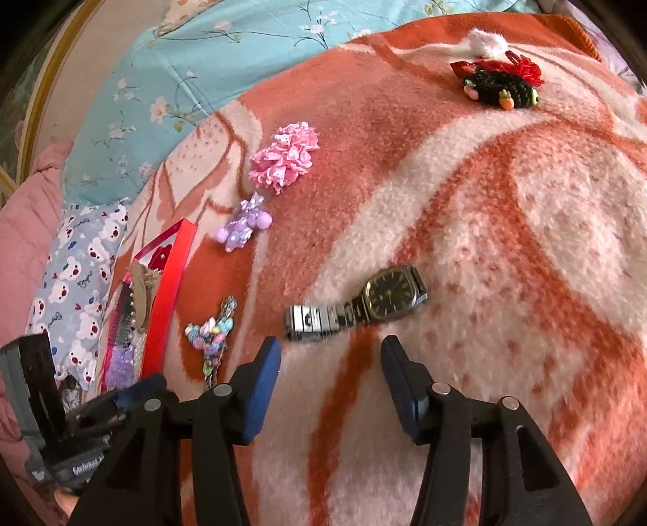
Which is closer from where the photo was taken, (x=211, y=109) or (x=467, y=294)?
(x=467, y=294)

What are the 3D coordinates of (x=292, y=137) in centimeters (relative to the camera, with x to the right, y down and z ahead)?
(-3.8, -14.4, 22.7)

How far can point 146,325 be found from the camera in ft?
0.87

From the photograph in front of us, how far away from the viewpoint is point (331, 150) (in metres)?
0.23

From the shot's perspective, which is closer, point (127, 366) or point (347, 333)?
point (347, 333)

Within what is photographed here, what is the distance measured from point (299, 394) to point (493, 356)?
99 millimetres

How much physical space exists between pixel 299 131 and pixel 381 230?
156 millimetres

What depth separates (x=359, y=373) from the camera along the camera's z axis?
0.378 feet

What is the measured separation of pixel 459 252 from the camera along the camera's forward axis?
0.12 meters

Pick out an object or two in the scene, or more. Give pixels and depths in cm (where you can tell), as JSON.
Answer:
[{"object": "metal wristwatch", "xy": [360, 307], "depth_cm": 13.8}, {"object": "blue floral quilt", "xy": [194, 73]}, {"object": "bear-print pillow", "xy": [81, 283]}]

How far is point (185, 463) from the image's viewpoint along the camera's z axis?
16.3 centimetres

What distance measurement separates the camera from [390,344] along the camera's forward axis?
0.10 m

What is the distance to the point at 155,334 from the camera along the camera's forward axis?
23.4cm

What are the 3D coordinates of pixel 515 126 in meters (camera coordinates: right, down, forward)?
(0.142, -0.116, 0.123)

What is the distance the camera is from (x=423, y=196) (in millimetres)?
147

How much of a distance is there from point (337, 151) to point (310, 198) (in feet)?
0.20

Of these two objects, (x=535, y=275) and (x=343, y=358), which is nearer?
(x=535, y=275)

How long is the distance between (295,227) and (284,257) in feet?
0.10
